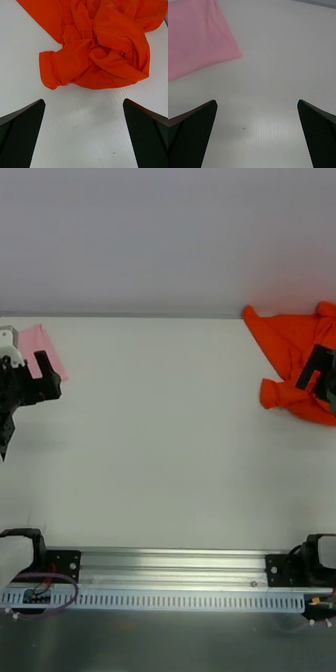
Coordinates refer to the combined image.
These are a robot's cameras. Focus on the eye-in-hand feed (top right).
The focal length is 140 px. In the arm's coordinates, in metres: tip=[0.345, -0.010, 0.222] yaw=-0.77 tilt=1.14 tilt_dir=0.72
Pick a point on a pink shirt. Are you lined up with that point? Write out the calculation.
Pink shirt: pixel (191, 38)
Spot straight below the gripper: (243, 112)
Error right in the image ≈ -0.142 m
Error up in the image ≈ 0.185 m
Image right, in the arm's axes = (cos(yaw), sin(yaw)) = (cos(-0.77), sin(-0.77)) = (0.718, -0.696)
Image up, in the arm's axes = (-sin(yaw), cos(yaw)) = (0.696, 0.718)
Move = error right × image right + error up × image up = -0.142 × (0.718, -0.696) + 0.185 × (0.696, 0.718) = (0.027, 0.232) m
Target = tip + move = (0.345, -0.010) + (0.027, 0.232) = (0.372, 0.222) m
Length of the move = √(0.027² + 0.232²) = 0.234 m
Lined up (within 0.02 m)? 0.234 ≥ 0.02, so no
